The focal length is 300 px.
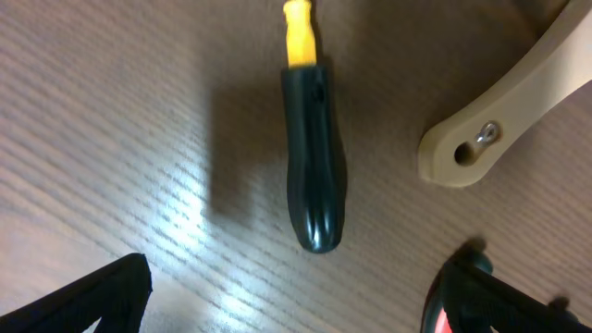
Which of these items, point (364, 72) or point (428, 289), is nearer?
point (364, 72)

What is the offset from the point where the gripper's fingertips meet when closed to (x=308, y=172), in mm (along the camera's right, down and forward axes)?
(5, -32, 24)

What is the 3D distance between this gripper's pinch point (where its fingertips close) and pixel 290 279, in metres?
0.056

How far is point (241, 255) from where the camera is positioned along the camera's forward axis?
0.143 metres

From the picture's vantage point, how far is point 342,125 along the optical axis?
0.131m

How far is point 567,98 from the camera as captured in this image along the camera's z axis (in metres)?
0.133

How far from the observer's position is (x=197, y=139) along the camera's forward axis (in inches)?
5.12

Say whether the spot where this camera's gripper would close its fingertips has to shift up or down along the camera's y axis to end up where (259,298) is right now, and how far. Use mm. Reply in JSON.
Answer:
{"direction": "down", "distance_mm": 31}

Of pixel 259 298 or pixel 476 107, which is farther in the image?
pixel 259 298

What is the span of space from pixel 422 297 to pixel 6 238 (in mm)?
200

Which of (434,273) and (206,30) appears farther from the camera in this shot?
(434,273)

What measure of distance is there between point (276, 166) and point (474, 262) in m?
0.103

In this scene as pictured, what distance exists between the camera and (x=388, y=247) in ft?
0.475

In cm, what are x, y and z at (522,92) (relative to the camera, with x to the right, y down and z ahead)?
(8.6, -2.9, 11.5)

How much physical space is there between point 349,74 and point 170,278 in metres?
0.126

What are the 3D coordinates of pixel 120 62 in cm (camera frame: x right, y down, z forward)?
(-7.3, -4.3, 12.3)

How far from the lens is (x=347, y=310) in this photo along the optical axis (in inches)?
5.97

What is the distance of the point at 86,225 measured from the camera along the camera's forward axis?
0.449 ft

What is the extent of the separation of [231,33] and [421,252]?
132 millimetres

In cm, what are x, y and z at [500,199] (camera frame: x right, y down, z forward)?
(9.7, 1.5, 14.2)

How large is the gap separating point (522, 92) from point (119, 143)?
165mm

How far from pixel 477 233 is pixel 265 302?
0.110 m

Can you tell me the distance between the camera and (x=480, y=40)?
0.126m

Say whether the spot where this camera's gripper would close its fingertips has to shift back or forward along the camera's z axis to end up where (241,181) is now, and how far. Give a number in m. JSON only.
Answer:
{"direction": "forward", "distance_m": 0.040}

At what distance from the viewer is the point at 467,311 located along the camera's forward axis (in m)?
0.082
